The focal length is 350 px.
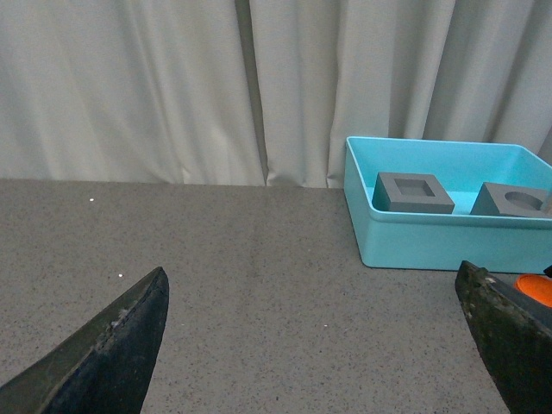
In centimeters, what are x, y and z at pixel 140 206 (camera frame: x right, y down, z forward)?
(-23.7, -1.0, 60.2)

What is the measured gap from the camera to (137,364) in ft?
0.26

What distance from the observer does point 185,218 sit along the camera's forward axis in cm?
57.7

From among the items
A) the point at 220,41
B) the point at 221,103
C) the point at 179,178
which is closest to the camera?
the point at 220,41

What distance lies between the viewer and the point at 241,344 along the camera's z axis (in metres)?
0.38

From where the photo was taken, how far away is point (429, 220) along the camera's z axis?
1.396 feet

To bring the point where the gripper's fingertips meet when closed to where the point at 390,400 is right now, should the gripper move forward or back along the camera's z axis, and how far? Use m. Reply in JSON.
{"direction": "forward", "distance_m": 0.231}

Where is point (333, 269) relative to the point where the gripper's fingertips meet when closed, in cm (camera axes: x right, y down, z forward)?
(7.1, 6.2, 38.3)

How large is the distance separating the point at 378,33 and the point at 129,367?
55.7 cm

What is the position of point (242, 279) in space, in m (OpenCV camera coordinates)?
(-0.044, 0.090, 0.465)

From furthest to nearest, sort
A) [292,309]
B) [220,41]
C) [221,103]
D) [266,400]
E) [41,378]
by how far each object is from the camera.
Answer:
[221,103], [220,41], [292,309], [266,400], [41,378]

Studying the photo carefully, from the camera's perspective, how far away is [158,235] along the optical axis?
537 mm

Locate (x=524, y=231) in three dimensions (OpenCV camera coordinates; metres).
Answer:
(0.316, 0.025, 0.432)

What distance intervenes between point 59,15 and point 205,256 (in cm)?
41.8

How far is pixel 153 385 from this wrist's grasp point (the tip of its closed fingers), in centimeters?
31.1

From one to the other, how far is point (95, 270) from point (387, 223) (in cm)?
39.6

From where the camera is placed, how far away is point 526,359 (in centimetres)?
7.5

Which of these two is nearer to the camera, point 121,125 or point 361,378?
point 361,378

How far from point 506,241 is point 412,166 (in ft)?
0.78

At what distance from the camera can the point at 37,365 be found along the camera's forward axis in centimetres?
6.3

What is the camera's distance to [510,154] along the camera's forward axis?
2.055 ft

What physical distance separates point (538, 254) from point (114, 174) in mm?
708

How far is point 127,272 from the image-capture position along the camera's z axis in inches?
18.36

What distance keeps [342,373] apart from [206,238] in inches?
11.08

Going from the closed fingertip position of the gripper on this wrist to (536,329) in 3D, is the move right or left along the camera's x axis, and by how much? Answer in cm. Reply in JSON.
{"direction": "right", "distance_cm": 4.5}

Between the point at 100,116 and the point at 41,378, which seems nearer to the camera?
the point at 41,378
